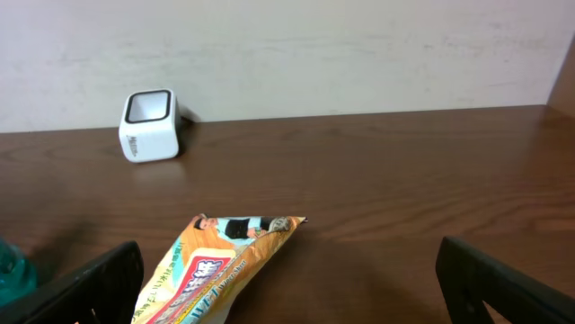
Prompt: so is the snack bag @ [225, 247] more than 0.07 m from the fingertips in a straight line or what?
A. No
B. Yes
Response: B

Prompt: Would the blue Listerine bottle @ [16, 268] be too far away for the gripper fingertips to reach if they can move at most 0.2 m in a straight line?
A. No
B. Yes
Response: B

